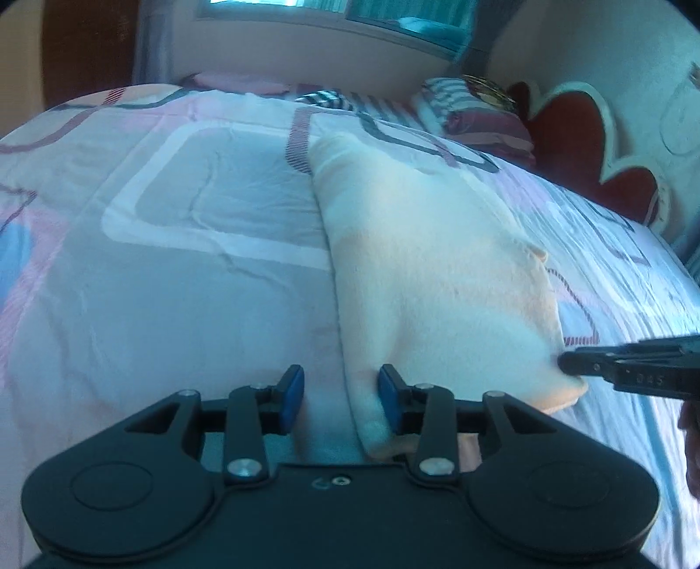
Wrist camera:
[request] Find a folded cream knit garment. Give the pixel, then the depth in cm. Not visible? Then just say "can't see it".
[reply] (438, 263), 20.7 cm
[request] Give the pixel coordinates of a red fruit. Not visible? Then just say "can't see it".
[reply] can't see it
